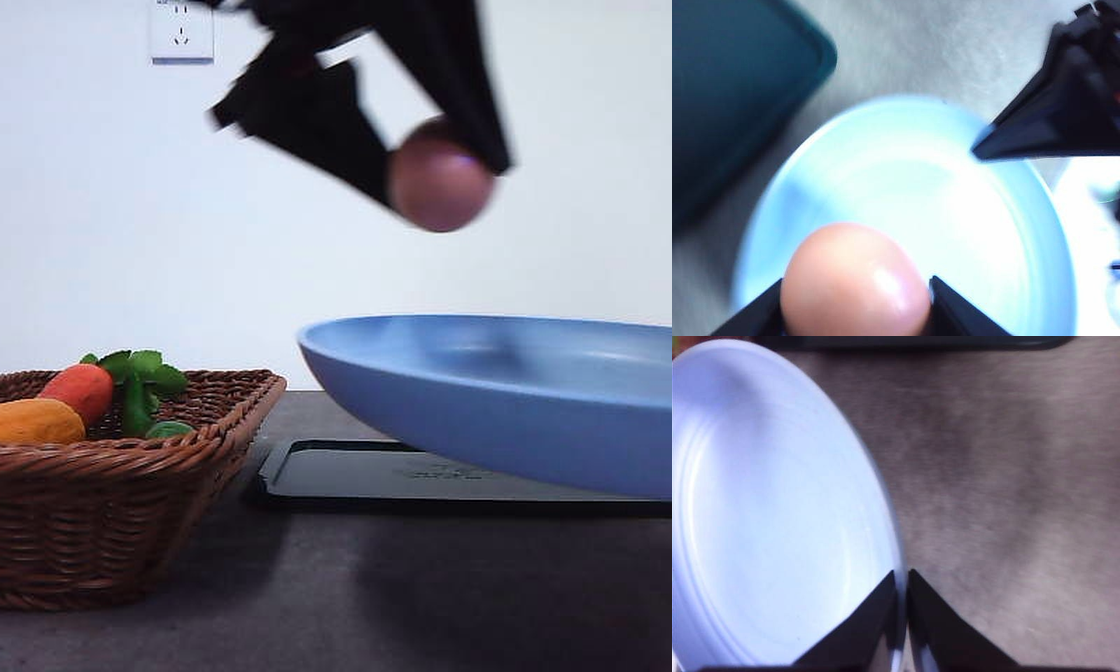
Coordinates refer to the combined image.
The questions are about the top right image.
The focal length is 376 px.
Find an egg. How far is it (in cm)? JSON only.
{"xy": [855, 304], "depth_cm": 9.0}
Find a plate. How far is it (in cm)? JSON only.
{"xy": [963, 204], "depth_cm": 23.2}
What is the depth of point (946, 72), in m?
0.346
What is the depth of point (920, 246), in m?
0.223
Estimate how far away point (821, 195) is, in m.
0.209
